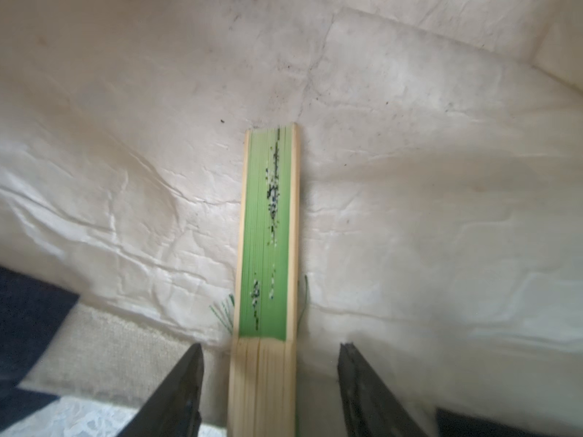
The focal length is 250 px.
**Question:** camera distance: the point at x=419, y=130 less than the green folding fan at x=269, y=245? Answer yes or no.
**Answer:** no

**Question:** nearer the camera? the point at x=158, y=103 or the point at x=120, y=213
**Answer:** the point at x=120, y=213

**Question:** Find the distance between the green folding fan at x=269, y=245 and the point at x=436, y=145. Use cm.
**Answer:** 10.4 cm

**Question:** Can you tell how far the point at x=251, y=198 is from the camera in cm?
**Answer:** 11.7 cm

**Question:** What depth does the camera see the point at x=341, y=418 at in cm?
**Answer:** 11.0 cm

